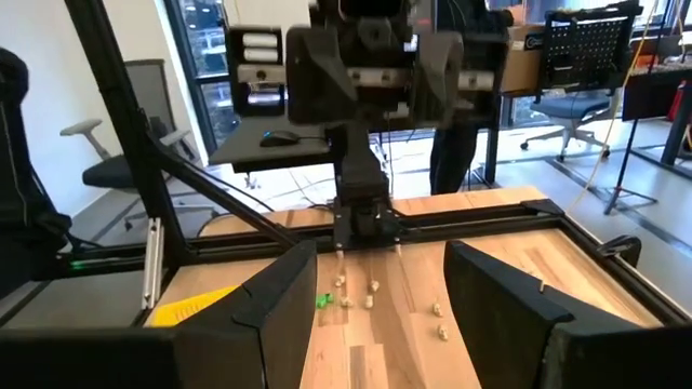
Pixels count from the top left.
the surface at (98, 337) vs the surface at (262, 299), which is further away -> surface at (262, 299)
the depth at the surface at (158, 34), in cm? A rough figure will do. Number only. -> 288
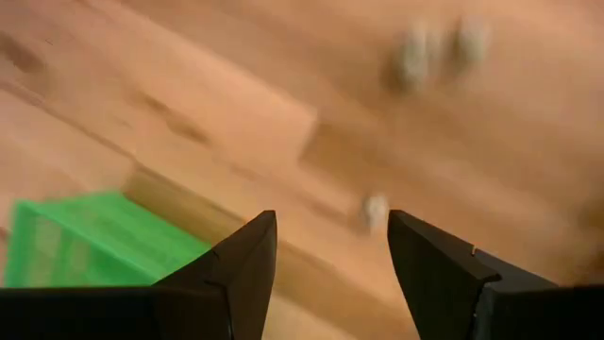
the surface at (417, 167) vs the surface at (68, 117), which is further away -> surface at (68, 117)
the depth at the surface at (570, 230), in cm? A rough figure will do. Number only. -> 17
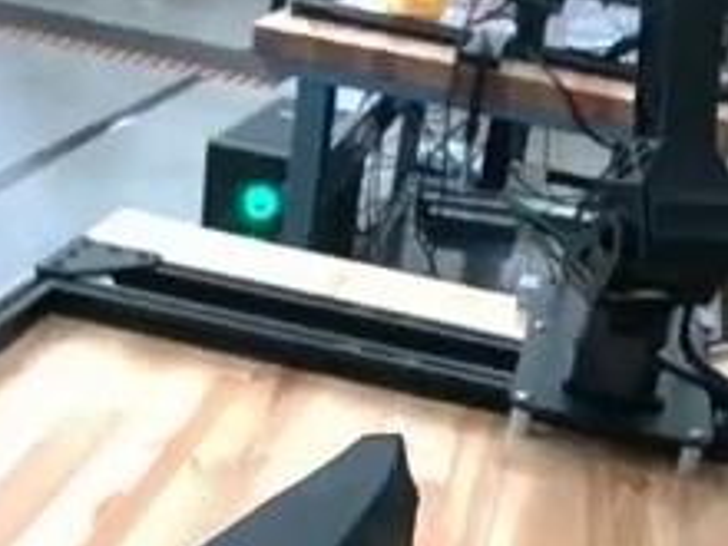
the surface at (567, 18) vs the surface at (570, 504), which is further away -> surface at (567, 18)
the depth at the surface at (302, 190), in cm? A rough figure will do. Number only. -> 194
